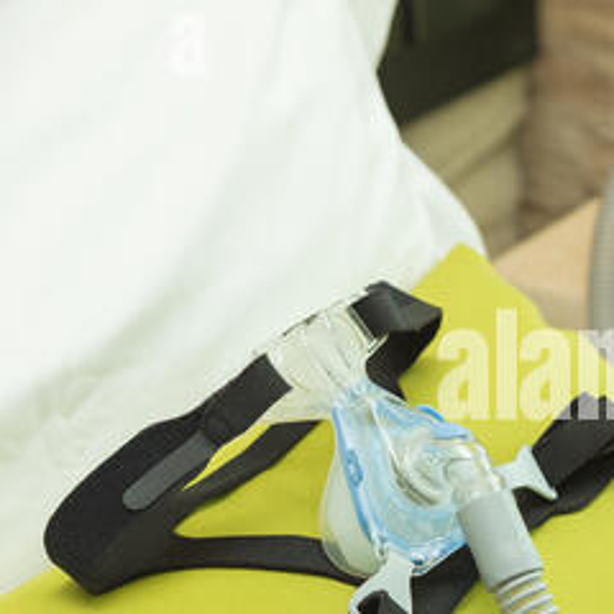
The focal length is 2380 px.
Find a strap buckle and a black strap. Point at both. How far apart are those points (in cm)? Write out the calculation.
Strap buckle: at (387, 584), depth ≈ 103.6 cm
Black strap: at (188, 443), depth ≈ 105.5 cm
Gap across the image ≈ 10.9 cm
Depth gap = 105.5 − 103.6 = 1.9 cm
Distance = √(gap across the image² + depth gap²) = √(10.9² + 1.9²) = 11.1 cm
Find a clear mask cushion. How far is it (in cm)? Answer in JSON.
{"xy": [397, 477], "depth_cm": 105.9}
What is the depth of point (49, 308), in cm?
113.3
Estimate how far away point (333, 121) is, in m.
1.327
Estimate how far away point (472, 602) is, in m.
1.052
